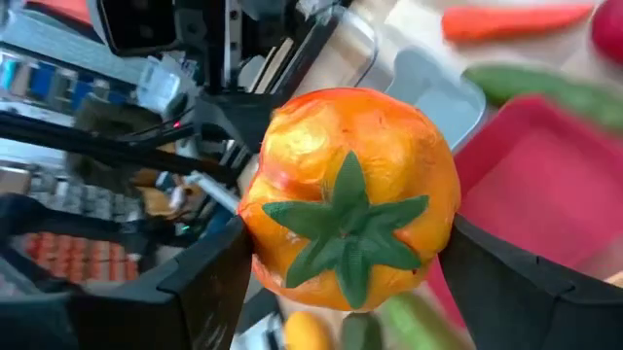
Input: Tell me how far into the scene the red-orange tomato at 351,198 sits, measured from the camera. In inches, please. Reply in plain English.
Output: The depth of the red-orange tomato at 351,198 is 3.4 in.
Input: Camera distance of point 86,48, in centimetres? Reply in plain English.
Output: Measured from the camera, point 86,48 is 214.8 cm away.
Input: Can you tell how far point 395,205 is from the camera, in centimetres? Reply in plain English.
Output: Measured from the camera, point 395,205 is 8.5 cm away.
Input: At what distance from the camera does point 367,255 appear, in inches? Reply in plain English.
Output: The depth of point 367,255 is 3.5 in.
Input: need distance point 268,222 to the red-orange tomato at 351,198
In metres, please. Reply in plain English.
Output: Straight-line distance, point 268,222 to the red-orange tomato at 351,198: 0.025 m.
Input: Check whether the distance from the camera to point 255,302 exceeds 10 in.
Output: Yes.
